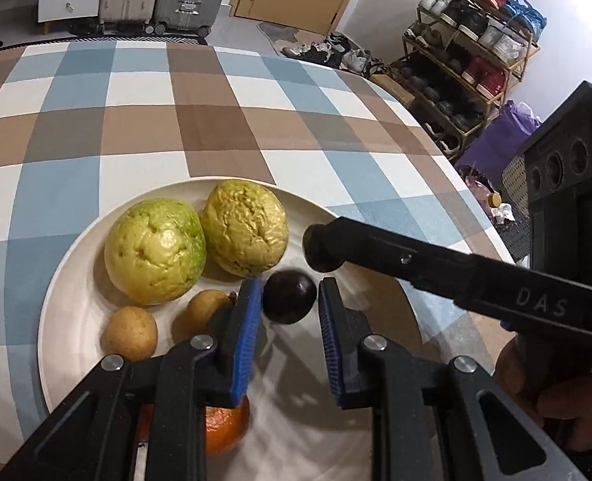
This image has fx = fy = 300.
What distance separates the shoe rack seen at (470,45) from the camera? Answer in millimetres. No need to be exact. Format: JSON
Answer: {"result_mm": 1107}
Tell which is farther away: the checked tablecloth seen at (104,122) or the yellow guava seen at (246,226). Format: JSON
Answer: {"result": "checked tablecloth"}
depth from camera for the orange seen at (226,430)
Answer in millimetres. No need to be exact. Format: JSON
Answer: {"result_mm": 96}
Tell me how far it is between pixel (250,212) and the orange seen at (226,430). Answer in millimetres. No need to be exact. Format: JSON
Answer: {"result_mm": 98}
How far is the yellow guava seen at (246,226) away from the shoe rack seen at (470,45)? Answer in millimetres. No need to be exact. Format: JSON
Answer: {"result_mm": 1672}
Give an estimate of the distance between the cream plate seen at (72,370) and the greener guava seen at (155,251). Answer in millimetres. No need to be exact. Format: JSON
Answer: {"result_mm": 71}
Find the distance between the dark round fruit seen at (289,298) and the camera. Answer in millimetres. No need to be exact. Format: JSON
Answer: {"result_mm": 127}
